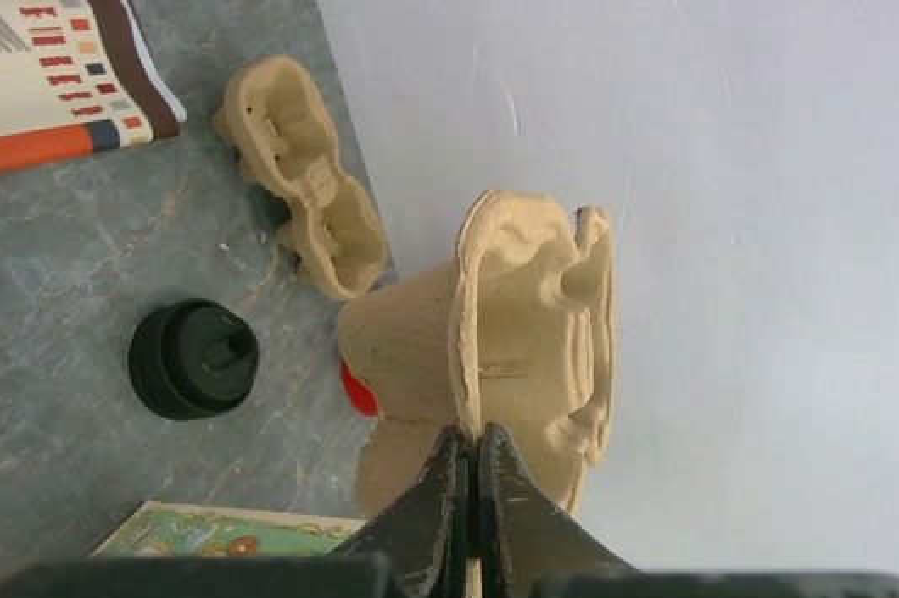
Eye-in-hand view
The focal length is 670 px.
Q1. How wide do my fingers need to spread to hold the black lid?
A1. About 9.0 cm

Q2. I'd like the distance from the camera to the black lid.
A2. About 47.2 cm

